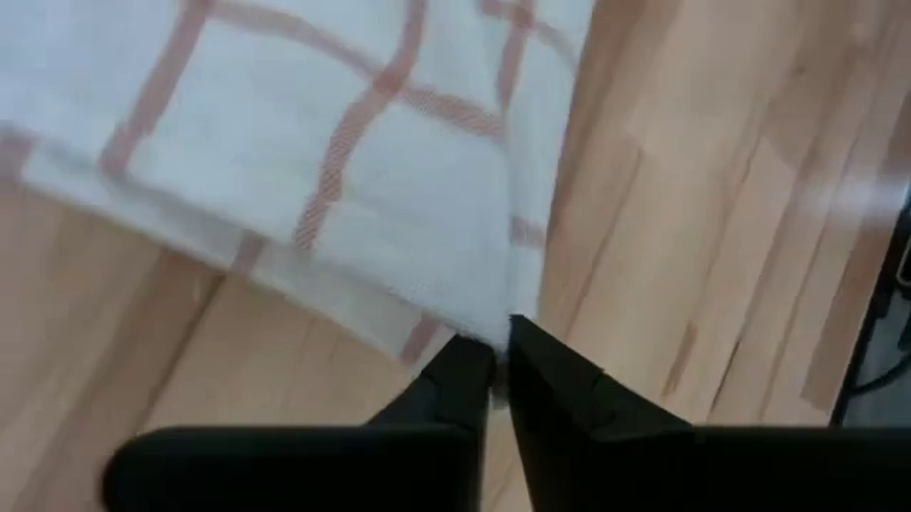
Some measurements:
what correction lines the end effector up with the cloth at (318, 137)? horizontal and vertical
[centimetres] Answer: left by 5.1 / up by 4.4
how far in front of the tool tip is the cloth, along the approach
[centimetres] Answer: 3.9
